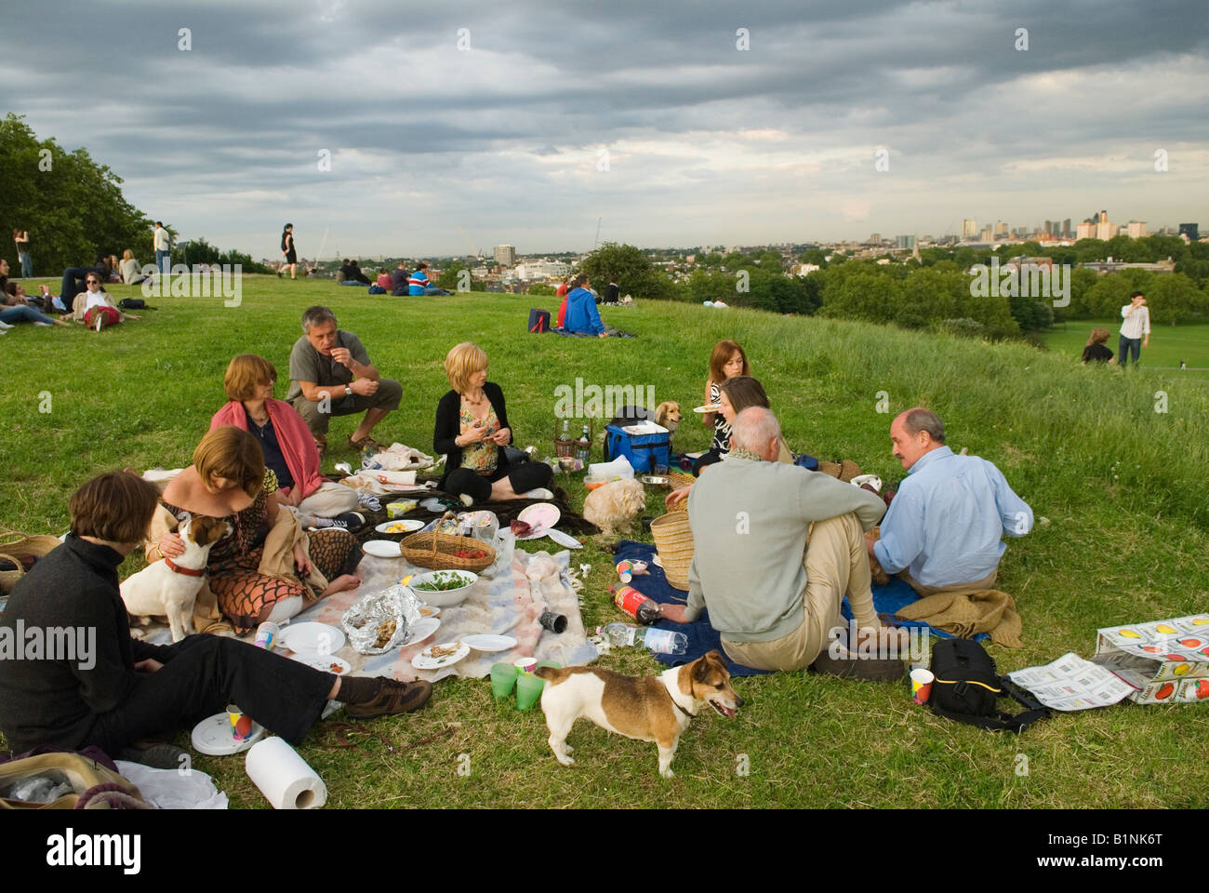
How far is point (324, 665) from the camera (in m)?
4.449
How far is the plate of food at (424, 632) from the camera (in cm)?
483.2
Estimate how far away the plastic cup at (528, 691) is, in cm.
416.8
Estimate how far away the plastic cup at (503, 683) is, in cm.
427.0
